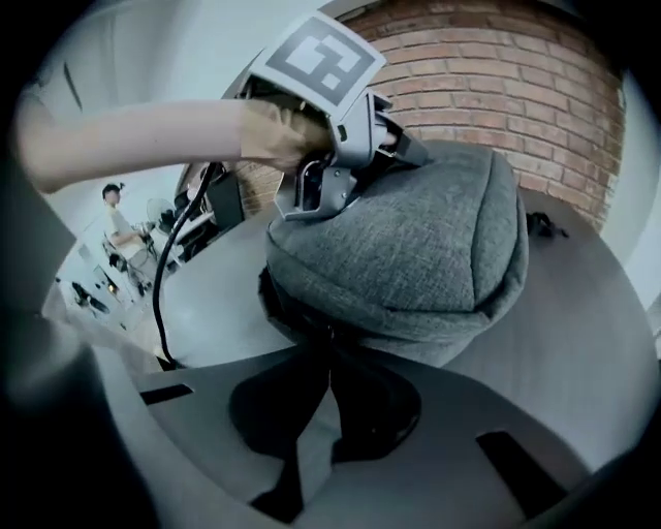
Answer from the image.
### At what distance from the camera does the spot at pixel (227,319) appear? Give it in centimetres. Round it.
Approx. 22 centimetres

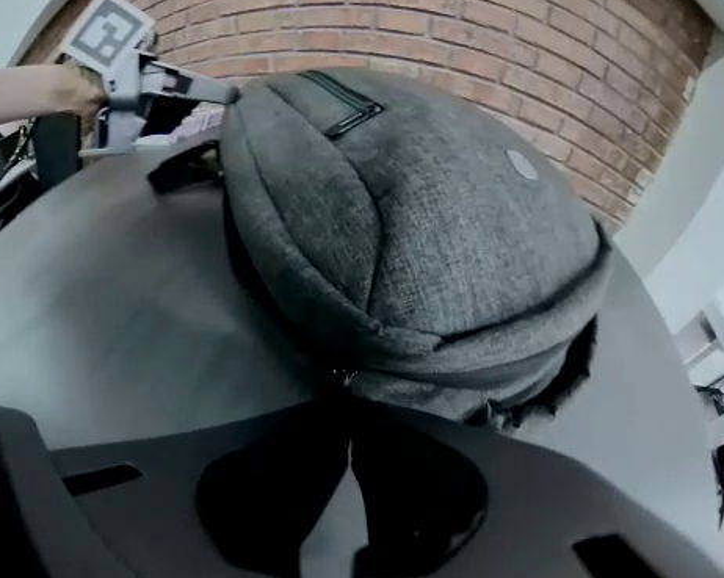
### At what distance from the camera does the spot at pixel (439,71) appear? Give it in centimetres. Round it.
Approx. 40 centimetres

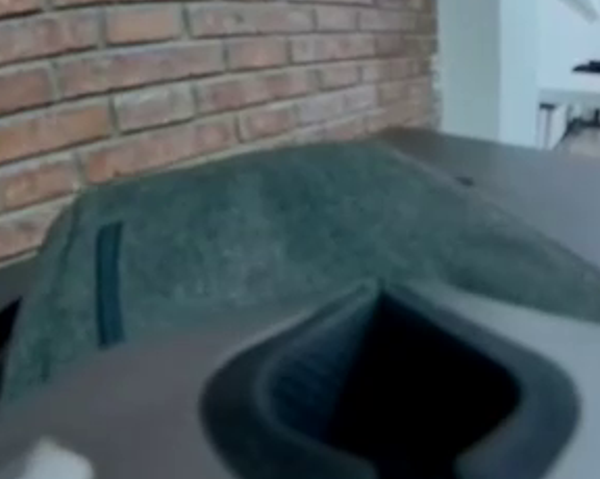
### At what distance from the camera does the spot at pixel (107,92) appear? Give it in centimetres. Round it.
Approx. 37 centimetres

